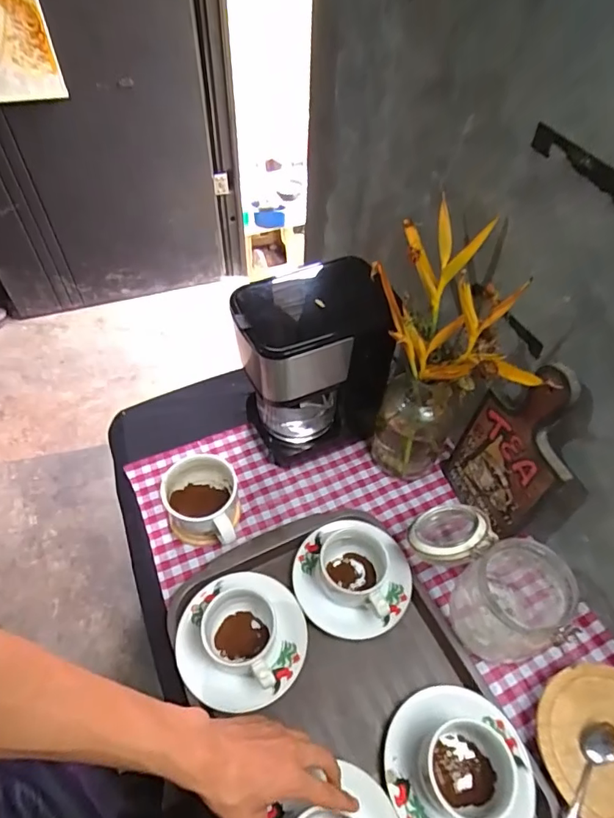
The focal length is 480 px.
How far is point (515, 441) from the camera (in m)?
0.58
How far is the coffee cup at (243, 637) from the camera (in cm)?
54.5
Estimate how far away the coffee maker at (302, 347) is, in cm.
67.6
